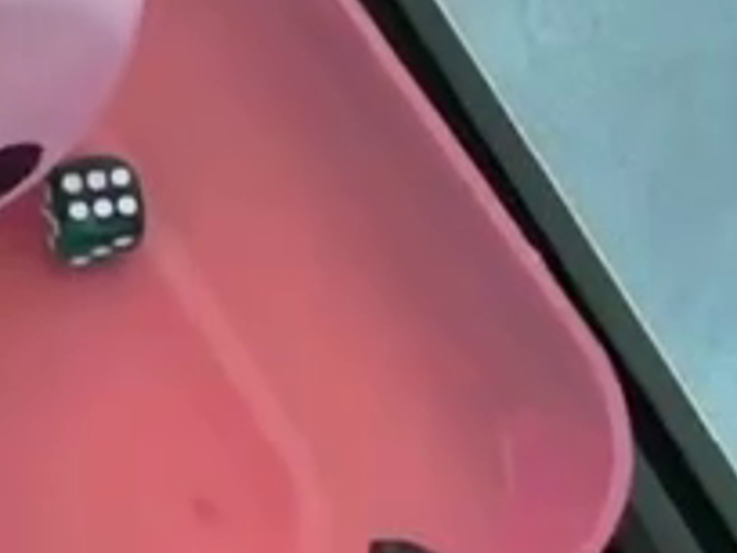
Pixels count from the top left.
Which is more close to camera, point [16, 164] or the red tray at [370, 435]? The closer one is point [16, 164].
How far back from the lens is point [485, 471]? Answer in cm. 20.2 centimetres.
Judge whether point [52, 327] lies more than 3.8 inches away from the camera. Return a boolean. true
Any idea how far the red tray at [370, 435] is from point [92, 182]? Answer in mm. I'd say 62 millimetres.
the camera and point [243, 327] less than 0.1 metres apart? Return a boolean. false
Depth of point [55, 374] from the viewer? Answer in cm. That's 18.2 centimetres.
